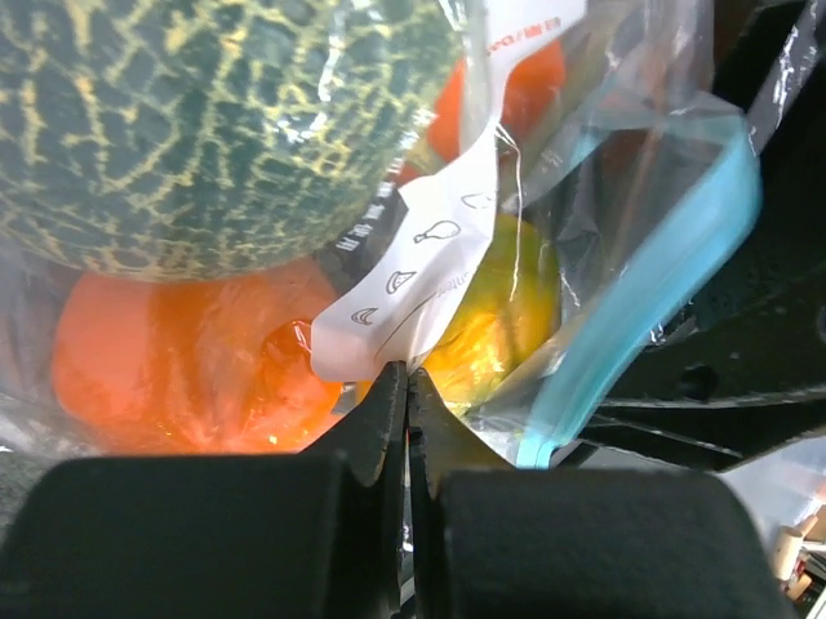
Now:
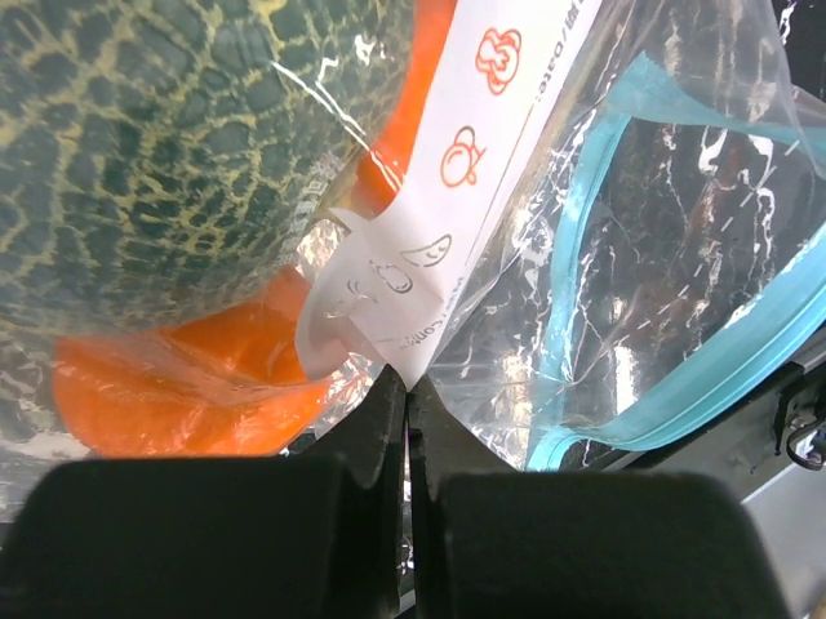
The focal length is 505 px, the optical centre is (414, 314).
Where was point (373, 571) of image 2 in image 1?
on the gripper
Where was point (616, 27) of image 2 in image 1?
out of view
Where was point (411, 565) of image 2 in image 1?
on the gripper
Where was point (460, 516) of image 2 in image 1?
on the gripper
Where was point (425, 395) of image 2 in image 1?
on the gripper
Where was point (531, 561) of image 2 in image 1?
on the gripper
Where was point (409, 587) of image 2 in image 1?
on the gripper
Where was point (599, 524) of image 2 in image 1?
on the gripper
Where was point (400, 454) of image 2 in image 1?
on the gripper
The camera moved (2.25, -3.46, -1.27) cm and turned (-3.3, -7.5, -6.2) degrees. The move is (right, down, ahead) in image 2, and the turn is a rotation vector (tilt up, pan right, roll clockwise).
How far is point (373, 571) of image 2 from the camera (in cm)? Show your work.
Match in image 1: it moves with the camera, so can't triangulate
Depth ≈ 6.1 cm
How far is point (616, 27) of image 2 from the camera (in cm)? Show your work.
Match in image 1: out of view, so can't triangulate
Depth ≈ 22.6 cm
